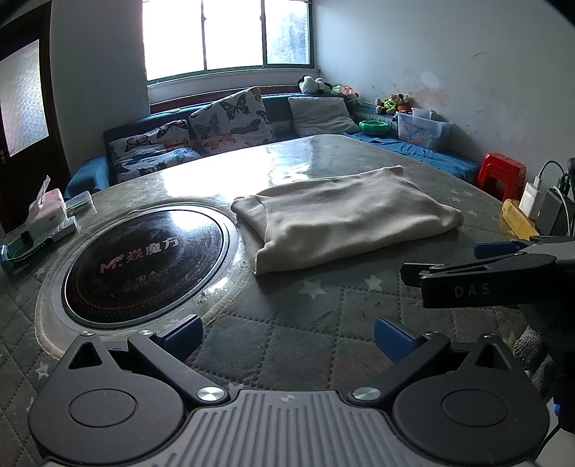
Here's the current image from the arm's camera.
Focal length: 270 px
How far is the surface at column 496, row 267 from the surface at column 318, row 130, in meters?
Estimated: 2.274 meters.
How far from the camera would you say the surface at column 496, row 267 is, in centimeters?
The depth is 11.8 centimeters.
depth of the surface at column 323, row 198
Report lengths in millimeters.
Roughly 344 millimeters from the viewpoint.
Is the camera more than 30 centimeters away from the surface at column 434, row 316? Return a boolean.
false
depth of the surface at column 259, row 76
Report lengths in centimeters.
Depth: 252.3 centimeters.
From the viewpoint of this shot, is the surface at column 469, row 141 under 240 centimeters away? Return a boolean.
true
